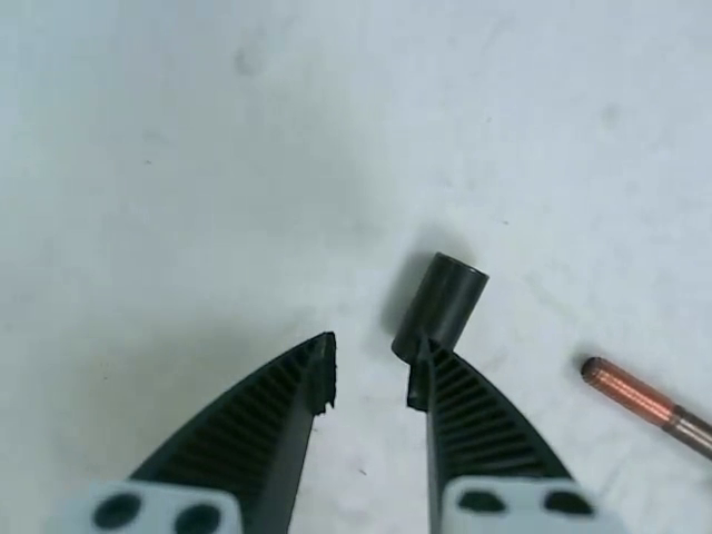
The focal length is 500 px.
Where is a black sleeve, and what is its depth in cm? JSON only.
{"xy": [444, 304], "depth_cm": 15.6}
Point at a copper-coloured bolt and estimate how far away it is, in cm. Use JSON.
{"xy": [644, 398], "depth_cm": 15.6}
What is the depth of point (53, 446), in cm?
17.4
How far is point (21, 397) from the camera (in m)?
0.17
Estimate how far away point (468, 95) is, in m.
0.15
